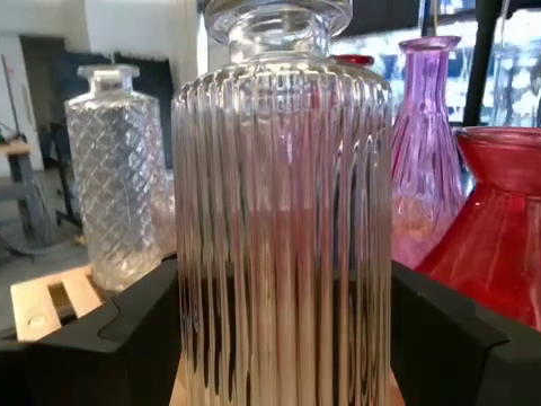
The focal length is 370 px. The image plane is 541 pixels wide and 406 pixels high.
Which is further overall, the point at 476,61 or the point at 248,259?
the point at 476,61

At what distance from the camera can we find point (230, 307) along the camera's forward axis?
0.258 feet

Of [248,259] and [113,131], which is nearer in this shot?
[248,259]

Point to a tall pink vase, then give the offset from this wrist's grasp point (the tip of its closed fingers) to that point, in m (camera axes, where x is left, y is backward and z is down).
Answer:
(425,135), offset (-0.112, -0.168, -0.070)

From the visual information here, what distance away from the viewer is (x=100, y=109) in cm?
21.0

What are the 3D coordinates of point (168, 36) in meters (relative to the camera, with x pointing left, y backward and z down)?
(1.282, -4.491, -2.084)

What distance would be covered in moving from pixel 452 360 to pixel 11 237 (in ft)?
10.813

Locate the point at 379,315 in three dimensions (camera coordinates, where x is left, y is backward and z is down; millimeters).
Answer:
(-24, -84, 25)

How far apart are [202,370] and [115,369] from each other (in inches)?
1.14

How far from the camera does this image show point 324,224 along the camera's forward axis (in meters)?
0.078

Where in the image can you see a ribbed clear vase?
(283,214)

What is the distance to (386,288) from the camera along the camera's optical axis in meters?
0.085

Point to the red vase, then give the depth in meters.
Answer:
(529, 231), 0.141 meters

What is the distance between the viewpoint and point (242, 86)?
2.98 inches

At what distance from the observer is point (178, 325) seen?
0.293 ft

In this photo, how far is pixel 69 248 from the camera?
2.512 meters

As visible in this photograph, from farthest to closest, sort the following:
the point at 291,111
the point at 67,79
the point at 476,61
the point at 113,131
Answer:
the point at 67,79 → the point at 476,61 → the point at 113,131 → the point at 291,111

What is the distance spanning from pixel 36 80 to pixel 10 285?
93.43 inches

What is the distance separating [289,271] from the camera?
7.7 centimetres

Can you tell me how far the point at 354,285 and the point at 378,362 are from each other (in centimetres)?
2.0

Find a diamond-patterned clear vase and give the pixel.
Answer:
(114,170)
